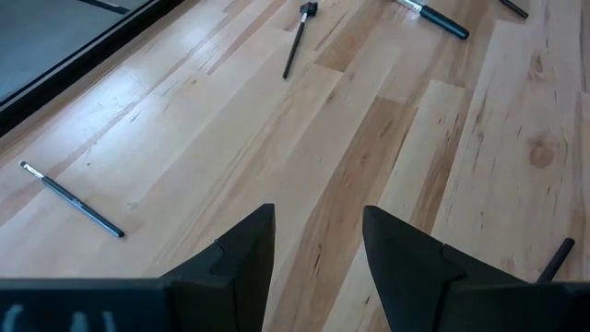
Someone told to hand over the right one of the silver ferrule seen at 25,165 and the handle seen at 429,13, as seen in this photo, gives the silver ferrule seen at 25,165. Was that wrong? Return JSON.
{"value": "yes"}

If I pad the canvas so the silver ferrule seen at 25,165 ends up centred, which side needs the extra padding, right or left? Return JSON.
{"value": "left"}

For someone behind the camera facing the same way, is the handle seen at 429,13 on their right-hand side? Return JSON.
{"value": "yes"}

